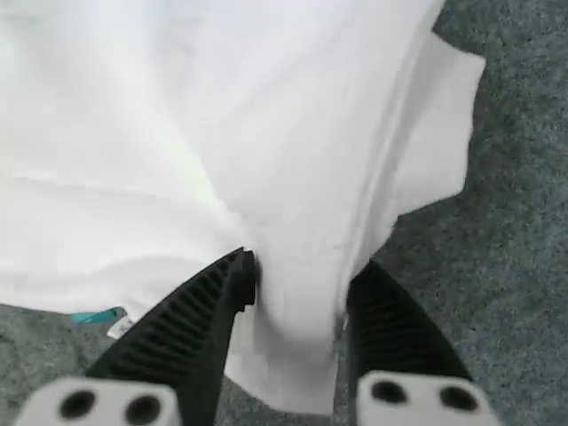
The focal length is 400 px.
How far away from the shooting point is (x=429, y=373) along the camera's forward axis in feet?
0.278

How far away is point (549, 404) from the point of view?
0.777 ft

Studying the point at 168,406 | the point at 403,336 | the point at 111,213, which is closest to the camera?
the point at 168,406

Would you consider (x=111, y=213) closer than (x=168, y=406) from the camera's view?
No

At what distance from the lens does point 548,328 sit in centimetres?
23.4

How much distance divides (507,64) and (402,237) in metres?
0.112

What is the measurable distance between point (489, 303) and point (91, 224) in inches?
8.61

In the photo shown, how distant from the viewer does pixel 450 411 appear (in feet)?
0.236

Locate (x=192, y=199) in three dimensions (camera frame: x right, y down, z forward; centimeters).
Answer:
(-4.1, -0.4, 19.0)

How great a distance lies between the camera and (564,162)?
0.229 metres

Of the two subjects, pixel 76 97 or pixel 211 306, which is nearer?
pixel 211 306

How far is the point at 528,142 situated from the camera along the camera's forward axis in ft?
0.746

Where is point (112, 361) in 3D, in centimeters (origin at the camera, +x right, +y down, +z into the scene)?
(-3.5, 3.2, 8.5)

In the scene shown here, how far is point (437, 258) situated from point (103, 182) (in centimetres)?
18.3

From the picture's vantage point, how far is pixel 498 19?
0.729ft

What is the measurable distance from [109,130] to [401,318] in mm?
160

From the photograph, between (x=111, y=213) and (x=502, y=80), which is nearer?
(x=111, y=213)

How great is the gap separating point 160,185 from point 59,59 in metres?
0.078

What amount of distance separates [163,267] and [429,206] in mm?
147

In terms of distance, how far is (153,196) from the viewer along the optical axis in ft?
0.636

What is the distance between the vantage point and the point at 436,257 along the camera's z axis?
23.0cm

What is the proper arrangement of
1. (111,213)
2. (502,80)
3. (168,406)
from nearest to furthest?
(168,406), (111,213), (502,80)

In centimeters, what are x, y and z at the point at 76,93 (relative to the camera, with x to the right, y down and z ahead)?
(-9.8, -5.5, 19.6)
